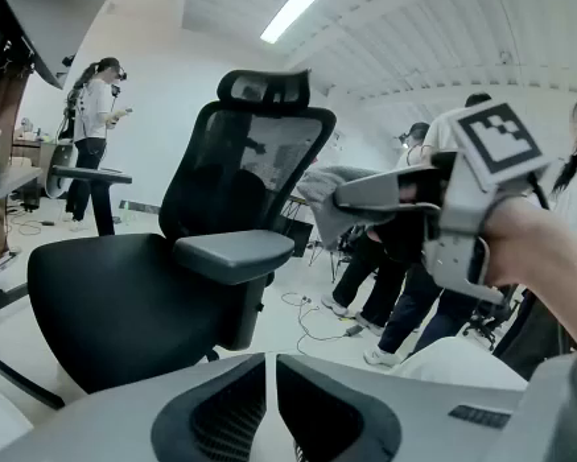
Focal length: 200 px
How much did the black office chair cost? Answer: Can't tell from the photo.
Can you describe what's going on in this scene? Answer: A black office chair with a mesh back and a headrest stands in a bright, white-walled room. On the right, a hand-held gripper with a black-and-white square marker is holding a grey cloth near the chair. Several people are standing in the background, and cables lie on the pale floor.
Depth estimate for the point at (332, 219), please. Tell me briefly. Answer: It's 0.2 m away.
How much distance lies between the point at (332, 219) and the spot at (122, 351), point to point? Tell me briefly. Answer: About 0.3 m.
